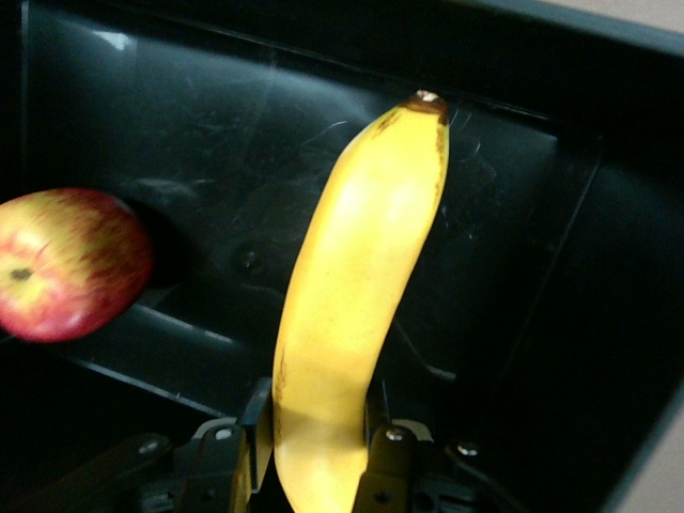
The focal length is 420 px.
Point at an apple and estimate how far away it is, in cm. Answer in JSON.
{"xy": [64, 262], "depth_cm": 17.7}
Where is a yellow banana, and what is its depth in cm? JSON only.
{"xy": [363, 300], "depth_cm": 13.0}
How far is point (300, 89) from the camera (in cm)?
20.2
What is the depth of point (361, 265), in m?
0.127
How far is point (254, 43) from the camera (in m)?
0.200
